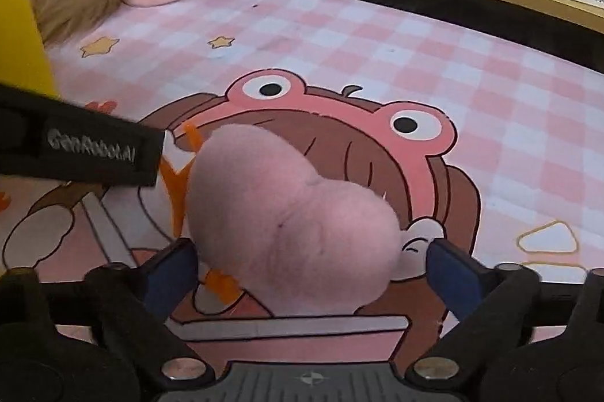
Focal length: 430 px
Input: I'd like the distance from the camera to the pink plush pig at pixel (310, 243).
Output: 12.1 centimetres
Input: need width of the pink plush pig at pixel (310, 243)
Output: 7.0 centimetres
